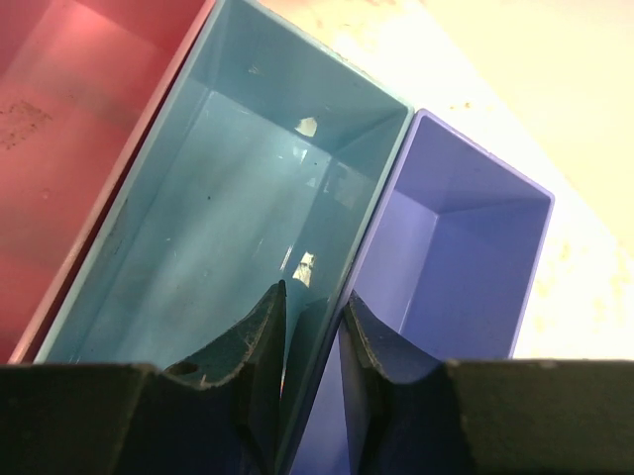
Prompt: When you look at this photo, can you tell me which of the two, the blue bin at [218, 188] or the spot at pixel [555, 305], is positioned farther away from the camera that took it?
Response: spot at pixel [555, 305]

Prompt: dist the spot at pixel [549, 147] to the blue bin at [218, 188] in millimeters?
Response: 420

Prompt: Find the depth of the blue-violet bin at [456, 267]. (in millimeters)
Response: 206

Prompt: Okay, the spot at pixel [112, 331] versus the spot at pixel [576, 315]: which one's closer to the camera?
Response: spot at pixel [112, 331]

Prompt: Range to the spot at pixel [549, 147] in millimeters?
Response: 444

Prompt: Please tell me the depth of the spot at pixel [560, 260] as seen from the camera. (in millimeters)
Response: 433

Prompt: The spot at pixel [514, 241] — depth in millimeters?
Response: 182

